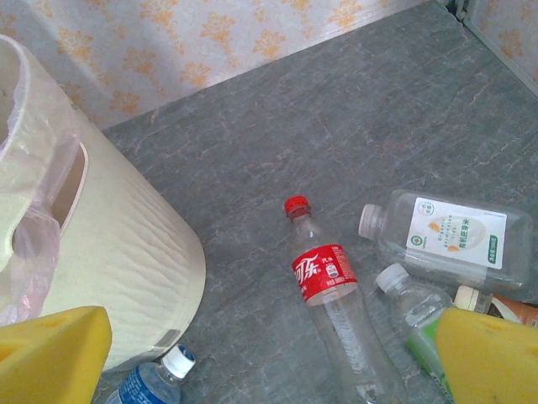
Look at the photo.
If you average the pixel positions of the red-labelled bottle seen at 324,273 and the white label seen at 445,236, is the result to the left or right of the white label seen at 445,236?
left
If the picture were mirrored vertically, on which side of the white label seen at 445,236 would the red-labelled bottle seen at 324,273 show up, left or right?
left
